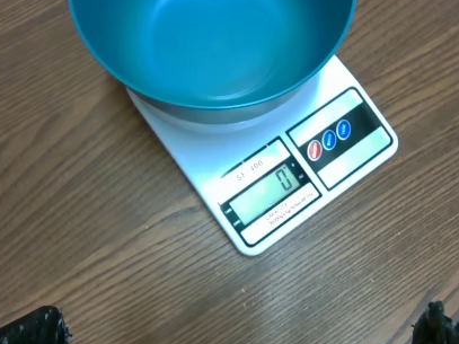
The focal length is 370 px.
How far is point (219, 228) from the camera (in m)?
0.282
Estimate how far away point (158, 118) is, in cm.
27.4
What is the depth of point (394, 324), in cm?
27.2
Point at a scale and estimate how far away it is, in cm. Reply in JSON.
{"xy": [270, 165], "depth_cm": 27.3}
